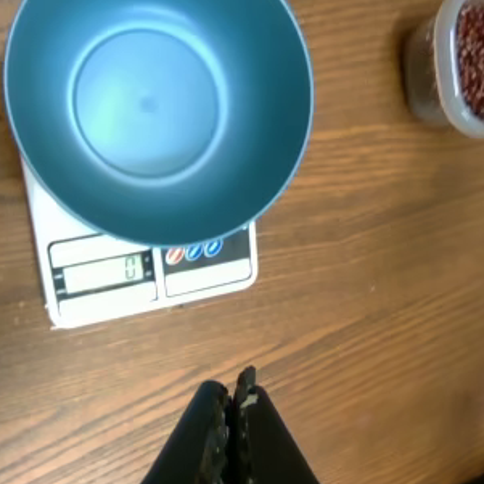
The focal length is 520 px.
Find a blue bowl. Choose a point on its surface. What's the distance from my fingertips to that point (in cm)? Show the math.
Where the fingertips would meet: pixel (233, 408), depth ≈ 9.5 cm
Blue bowl: pixel (159, 87), depth ≈ 33.4 cm
Forward = object depth − fingertip depth = 33.4 − 9.5 = 23.9 cm
Right of the fingertips ≈ -4.9 cm
Down from the fingertips ≈ -12.1 cm
Straight-line distance = √(forward² + right² + down²) = √(23.9² + (-4.9)² + (-12.1)²) = 27.2 cm
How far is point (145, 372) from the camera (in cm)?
38.9
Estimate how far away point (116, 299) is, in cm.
36.0
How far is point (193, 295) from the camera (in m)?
0.382
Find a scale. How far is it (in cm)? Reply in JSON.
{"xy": [110, 277], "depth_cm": 35.5}
